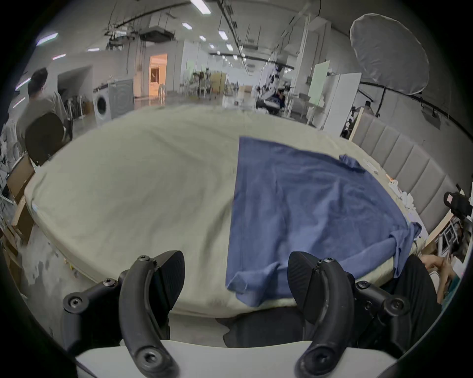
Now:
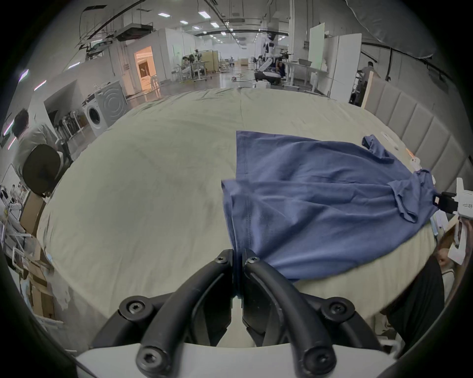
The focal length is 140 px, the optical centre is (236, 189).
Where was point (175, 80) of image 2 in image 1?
[181, 92]
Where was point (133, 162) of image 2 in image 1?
[147, 143]
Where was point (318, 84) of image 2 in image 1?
[313, 119]
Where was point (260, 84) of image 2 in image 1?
[260, 111]
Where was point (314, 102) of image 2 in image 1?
[306, 130]
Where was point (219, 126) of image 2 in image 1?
[226, 132]
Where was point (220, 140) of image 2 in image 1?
[227, 142]
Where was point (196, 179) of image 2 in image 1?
[206, 161]
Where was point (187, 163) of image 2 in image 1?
[198, 150]
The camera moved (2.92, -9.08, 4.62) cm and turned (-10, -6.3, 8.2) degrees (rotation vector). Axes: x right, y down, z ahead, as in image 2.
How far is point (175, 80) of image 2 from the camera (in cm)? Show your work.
In image 1: (181, 92)
Lens distortion: too large to triangulate
Depth by eye ≈ 454.2 cm
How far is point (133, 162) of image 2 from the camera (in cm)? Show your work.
In image 1: (147, 143)
Lens distortion: too large to triangulate
Depth by eye ≈ 31.4 cm
